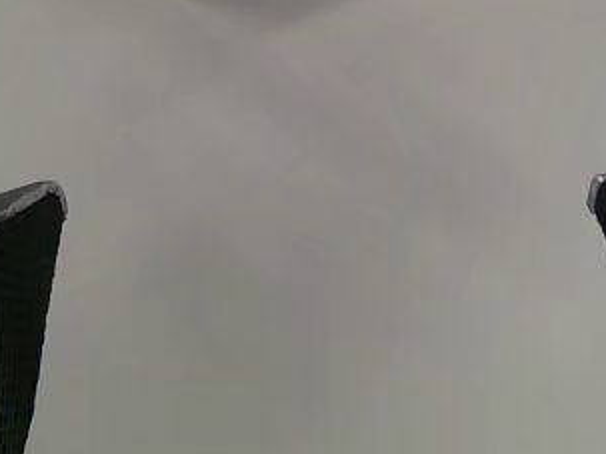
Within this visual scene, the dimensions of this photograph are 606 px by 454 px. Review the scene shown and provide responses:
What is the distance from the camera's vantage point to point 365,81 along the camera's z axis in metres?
0.26

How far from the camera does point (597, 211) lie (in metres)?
0.10

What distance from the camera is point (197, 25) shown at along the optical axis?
0.864 feet

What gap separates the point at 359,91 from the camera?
25.6cm

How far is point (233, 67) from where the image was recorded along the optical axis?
256 millimetres

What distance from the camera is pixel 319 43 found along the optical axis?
0.27 meters

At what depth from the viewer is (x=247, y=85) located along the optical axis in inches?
9.95

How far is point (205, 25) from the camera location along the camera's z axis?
26.4cm

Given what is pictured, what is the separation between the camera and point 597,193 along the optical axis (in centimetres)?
10.4
